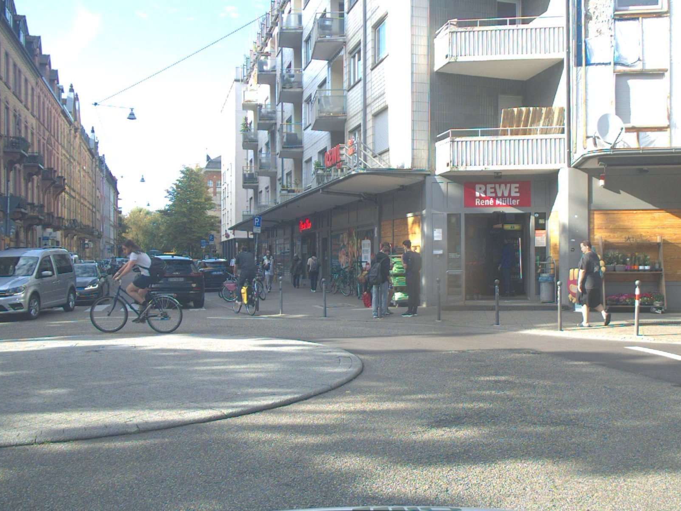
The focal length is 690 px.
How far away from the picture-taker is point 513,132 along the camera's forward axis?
17914mm

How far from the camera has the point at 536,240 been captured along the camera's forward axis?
1851cm

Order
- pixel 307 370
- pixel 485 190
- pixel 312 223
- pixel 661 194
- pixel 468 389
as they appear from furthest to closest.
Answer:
pixel 312 223 > pixel 485 190 > pixel 661 194 > pixel 307 370 > pixel 468 389

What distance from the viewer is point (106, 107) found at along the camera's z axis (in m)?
35.0

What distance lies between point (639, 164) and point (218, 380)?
11.7 metres

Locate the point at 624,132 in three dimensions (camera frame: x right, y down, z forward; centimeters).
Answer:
(718, -296, 1709)

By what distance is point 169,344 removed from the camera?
10.9m

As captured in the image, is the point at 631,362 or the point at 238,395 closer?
the point at 238,395

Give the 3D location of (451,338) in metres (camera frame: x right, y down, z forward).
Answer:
(1.99, 1.42, 12.27)

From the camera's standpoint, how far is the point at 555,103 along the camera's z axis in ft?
60.0

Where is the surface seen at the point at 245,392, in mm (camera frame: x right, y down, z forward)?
(-981, 1354, 7190)

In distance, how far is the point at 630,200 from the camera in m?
17.0

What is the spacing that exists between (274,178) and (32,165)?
63.9 ft

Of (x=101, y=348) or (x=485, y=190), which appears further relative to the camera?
(x=485, y=190)

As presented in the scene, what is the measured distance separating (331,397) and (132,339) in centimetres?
618

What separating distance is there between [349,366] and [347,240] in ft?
61.2

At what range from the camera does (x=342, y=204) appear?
27508mm

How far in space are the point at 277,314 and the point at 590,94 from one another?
9851 millimetres

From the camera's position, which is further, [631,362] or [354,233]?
[354,233]

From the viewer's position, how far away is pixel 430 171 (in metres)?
18.9

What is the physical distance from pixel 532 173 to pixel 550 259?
7.46 feet

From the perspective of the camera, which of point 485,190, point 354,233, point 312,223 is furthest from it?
point 312,223

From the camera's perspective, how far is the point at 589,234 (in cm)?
1716
